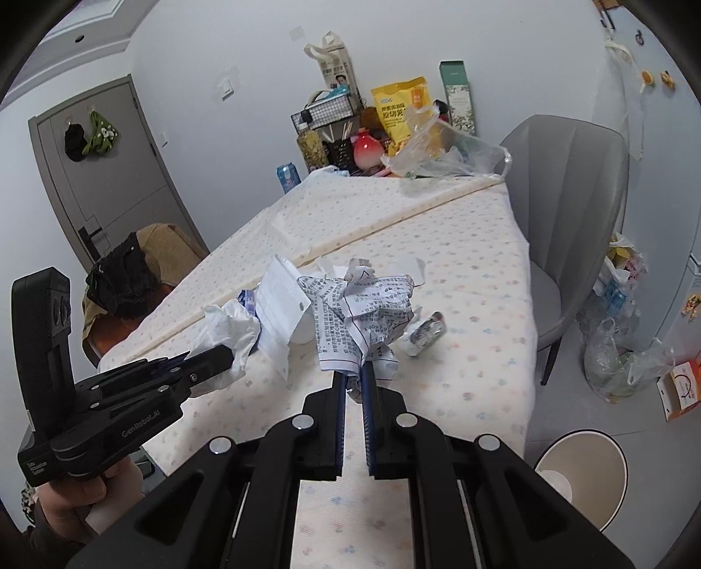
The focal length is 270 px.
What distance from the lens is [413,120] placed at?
1.379ft

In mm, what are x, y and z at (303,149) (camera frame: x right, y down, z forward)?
(-172, -544, 856)

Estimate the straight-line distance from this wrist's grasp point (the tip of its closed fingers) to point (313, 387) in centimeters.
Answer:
13.2

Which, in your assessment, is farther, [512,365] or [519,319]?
[519,319]

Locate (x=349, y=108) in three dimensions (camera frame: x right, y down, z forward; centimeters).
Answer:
(-0.4, -70.2, 80.6)

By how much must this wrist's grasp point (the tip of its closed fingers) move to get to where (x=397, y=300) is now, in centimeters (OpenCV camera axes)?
(2.2, -3.6, 0.3)

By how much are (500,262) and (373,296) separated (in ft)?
0.83

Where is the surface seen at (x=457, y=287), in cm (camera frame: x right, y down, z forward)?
(12.2, -1.4, 29.4)

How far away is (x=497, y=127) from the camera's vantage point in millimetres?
749

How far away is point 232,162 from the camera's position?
127.5 centimetres

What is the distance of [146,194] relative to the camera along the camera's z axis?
1369mm

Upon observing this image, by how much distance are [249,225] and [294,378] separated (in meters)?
0.60

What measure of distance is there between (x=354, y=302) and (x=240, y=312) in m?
0.10

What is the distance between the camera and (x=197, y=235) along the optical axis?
5.931ft

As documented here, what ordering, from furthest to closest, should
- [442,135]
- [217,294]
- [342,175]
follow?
[342,175] → [442,135] → [217,294]

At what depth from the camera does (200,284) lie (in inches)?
20.51

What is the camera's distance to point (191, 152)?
1304 millimetres

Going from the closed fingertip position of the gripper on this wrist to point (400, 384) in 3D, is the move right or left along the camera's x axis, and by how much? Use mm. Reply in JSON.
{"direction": "right", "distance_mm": 42}

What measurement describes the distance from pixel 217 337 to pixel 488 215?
1.427 ft

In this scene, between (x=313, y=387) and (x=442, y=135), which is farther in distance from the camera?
(x=442, y=135)

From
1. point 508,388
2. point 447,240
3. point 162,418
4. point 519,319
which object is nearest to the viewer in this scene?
point 162,418

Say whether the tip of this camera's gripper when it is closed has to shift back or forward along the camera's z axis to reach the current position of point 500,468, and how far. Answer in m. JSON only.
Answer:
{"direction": "back", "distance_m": 0.077}

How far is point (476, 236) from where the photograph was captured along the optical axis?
362mm

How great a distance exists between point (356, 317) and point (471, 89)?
1.06 m

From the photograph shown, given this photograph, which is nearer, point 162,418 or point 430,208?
point 162,418

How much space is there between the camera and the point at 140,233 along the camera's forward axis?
0.69 metres

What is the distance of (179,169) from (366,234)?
68.71 inches
